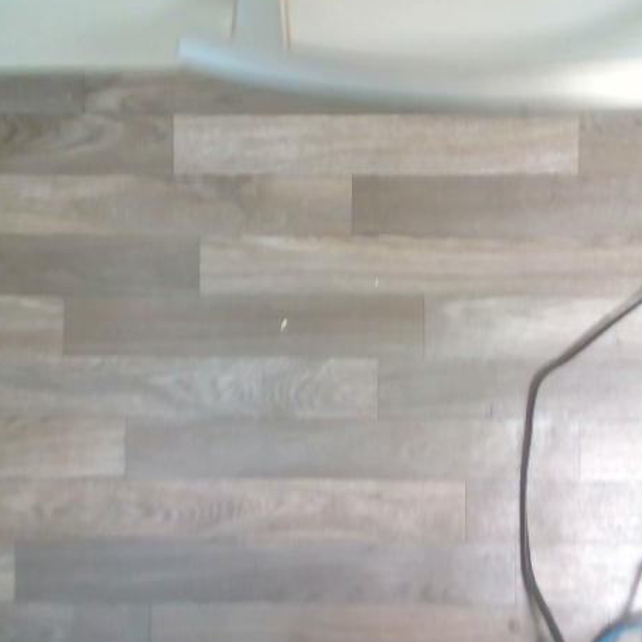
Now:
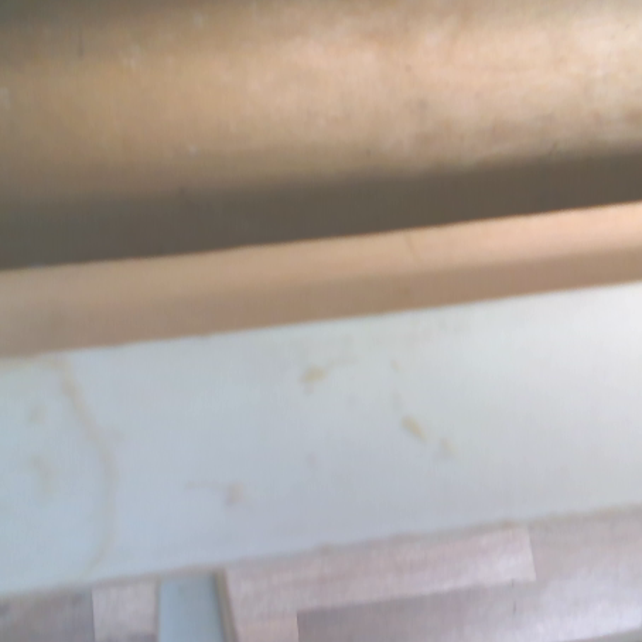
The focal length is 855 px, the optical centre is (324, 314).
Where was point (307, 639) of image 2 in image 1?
[359, 200]
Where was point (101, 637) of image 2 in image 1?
[179, 172]
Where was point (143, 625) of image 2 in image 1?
[215, 168]
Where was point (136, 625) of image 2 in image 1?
[209, 167]
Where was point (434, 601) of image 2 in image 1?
[479, 183]
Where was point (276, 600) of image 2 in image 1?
[335, 163]
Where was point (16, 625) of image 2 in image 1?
[106, 152]
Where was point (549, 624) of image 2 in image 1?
[583, 215]
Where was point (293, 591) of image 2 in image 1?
[351, 158]
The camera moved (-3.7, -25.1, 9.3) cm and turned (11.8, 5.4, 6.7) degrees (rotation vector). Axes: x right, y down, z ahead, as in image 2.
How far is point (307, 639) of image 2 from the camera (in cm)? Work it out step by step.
Match in image 1: (359, 200)
Lens distortion: small
With the camera's turn undone = (359, 200) rotated by (-11.8, -5.4, -6.7) degrees = (275, 378)
Disparity in y = 378 - 639 = -261 px
Pixels from centre = 378 - 314 = 64 px
Depth = (focal length · move down - pixels from centre · move ahead) / disparity = (855 · (-25.1) - 64 · 9.3) / (-261) = (-21460.5 - 595.2) / (-261) = -22055.7 / (-261) = 84.5 cm
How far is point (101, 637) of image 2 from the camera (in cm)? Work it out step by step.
Match in image 1: (179, 172)
Lens distortion: small
With the camera's turn undone = (179, 172) rotated by (-11.8, -5.4, -6.7) degrees = (91, 371)
Disparity in y = 371 - 637 = -266 px
Pixels from centre = 371 - 314 = 57 px
Depth = (focal length · move down - pixels from centre · move ahead) / disparity = (855 · (-25.1) - 57 · 9.3) / (-266) = (-21460.5 - 530.1) / (-266) = -21990.6 / (-266) = 82.7 cm
